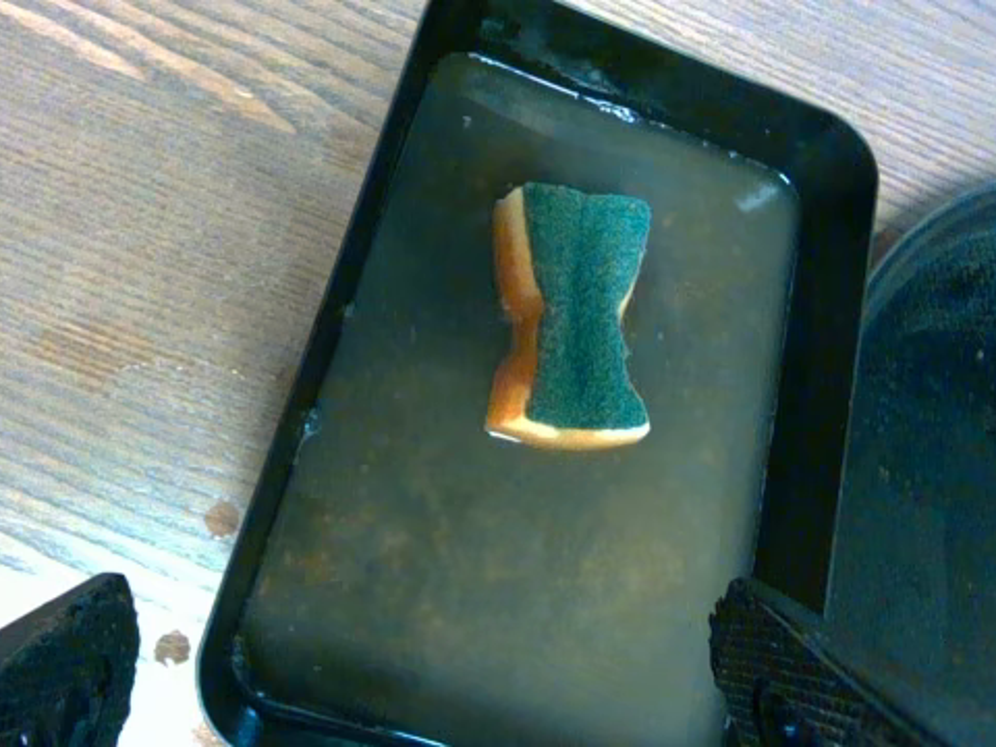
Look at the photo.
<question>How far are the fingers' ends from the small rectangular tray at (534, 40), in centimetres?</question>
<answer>24.2 cm.</answer>
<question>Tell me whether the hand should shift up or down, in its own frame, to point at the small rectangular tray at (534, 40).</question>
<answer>Up.</answer>
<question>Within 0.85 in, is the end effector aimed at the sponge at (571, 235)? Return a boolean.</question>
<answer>False</answer>
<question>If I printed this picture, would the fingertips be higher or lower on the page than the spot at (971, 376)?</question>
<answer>Lower.</answer>
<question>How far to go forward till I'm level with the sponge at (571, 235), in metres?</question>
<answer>0.167 m.</answer>
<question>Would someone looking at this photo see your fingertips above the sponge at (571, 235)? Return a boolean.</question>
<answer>False.</answer>
